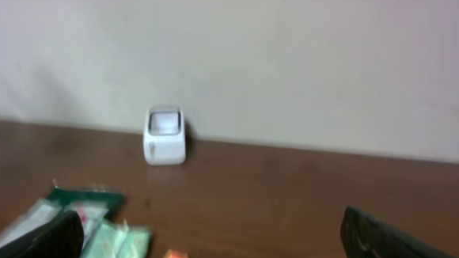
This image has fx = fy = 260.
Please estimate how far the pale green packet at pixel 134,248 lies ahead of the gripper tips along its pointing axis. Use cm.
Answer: 17.4 cm
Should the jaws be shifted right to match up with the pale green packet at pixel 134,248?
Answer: no
